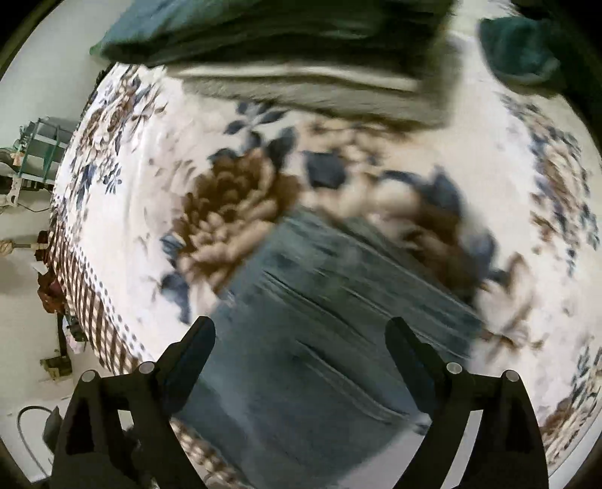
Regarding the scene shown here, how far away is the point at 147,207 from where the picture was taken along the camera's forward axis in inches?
11.00

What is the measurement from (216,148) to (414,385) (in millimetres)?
279

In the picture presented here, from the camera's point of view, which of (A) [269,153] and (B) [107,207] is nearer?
(A) [269,153]

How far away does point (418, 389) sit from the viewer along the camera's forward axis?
2.70 inches

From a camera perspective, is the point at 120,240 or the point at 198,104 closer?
the point at 198,104

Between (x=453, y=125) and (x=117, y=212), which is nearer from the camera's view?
(x=453, y=125)

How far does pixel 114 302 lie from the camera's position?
0.294 metres

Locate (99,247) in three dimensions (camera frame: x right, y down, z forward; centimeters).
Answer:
(-37.1, -1.1, 31.2)

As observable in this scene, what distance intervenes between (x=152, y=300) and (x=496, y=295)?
1.223 feet

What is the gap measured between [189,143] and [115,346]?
1.191 feet

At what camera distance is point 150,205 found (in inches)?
10.92

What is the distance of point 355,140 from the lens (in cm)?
17.4

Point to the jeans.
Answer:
(320, 339)

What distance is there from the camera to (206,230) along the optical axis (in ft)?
0.774

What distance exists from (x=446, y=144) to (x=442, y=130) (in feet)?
0.043

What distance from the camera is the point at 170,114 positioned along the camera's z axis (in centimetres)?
27.9

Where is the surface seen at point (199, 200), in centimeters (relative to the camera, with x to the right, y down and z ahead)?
(-11.2, -6.0, 24.2)

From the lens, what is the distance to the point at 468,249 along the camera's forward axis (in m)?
0.135
